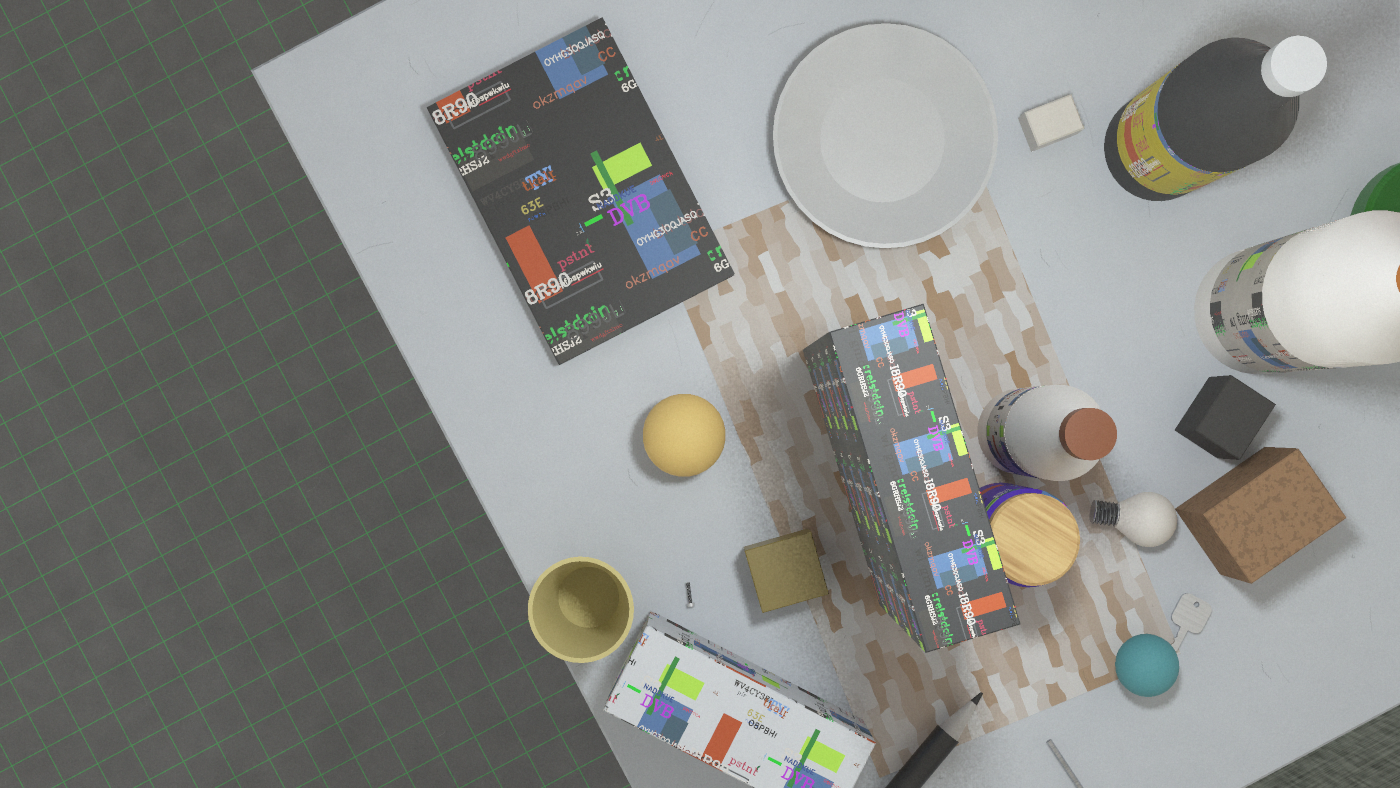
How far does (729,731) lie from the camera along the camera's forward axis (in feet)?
3.884

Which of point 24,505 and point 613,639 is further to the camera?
point 24,505

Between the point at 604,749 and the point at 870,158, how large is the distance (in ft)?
3.600

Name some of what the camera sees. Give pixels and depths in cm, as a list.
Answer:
- ball (684, 435): 122.3 cm

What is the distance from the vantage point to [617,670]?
127.8 cm

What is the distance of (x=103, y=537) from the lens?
7.154ft

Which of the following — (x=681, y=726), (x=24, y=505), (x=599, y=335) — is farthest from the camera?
(x=24, y=505)

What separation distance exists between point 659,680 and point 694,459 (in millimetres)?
150

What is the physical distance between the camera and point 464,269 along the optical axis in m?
1.282

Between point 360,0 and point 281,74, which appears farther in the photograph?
point 360,0

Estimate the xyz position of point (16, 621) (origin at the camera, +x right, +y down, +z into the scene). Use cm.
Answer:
(-81.1, 27.0, 217.9)

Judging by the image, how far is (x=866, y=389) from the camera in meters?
1.018

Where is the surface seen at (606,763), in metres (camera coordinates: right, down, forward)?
(-0.111, 0.438, 2.177)

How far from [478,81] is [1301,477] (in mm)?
614

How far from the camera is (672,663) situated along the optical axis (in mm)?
1184

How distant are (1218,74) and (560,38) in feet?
1.482

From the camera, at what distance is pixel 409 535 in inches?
85.85

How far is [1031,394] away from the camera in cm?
114.1
